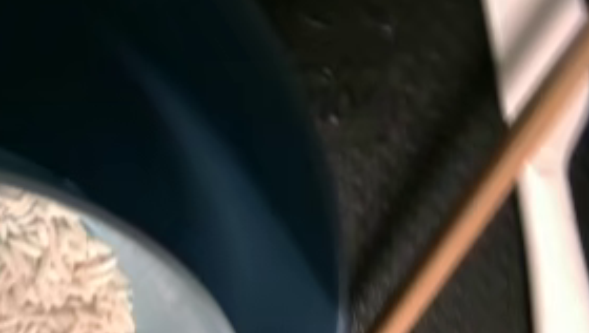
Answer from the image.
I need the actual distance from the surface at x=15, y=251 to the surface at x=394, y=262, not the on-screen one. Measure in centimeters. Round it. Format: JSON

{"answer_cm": 9}

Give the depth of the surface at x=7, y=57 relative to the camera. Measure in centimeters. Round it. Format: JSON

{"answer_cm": 12}

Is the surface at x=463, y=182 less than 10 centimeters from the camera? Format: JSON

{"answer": false}

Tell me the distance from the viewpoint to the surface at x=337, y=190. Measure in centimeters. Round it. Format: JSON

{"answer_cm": 16}

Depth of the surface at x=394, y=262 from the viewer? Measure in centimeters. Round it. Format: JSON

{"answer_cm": 17}

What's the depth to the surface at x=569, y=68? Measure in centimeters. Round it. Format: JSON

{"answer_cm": 15}

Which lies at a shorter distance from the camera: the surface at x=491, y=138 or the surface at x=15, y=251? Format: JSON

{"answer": "surface at x=15, y=251"}

